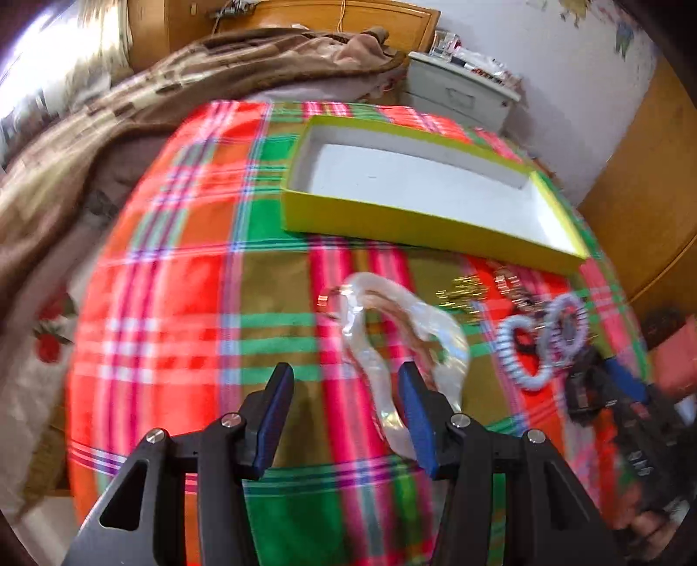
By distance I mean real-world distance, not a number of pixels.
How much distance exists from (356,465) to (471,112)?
3.316ft

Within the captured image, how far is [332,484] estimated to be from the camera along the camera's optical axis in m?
0.104

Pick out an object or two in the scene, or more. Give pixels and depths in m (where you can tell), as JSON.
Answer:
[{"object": "empty yellow box", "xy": [392, 224], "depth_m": 0.167}, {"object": "clear plastic bag", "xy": [392, 344]}]

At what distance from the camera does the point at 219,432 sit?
0.068 m

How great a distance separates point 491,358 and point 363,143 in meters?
0.240

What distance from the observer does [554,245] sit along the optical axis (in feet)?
0.723

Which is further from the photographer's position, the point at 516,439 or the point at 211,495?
the point at 516,439

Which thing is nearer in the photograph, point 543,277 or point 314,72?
point 543,277

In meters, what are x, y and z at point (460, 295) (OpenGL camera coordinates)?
(0.079, 0.003, -0.170)

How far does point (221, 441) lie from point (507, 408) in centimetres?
15.1

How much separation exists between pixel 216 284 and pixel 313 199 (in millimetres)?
78

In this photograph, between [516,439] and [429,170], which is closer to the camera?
[516,439]

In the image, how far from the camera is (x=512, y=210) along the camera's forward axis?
23.7 centimetres

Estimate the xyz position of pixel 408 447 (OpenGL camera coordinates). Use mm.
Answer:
(30, -71, -111)

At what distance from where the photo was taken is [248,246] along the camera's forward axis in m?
0.166

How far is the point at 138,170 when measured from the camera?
1.002ft

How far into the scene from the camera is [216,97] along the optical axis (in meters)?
0.357

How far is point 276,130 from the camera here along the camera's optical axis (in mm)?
257
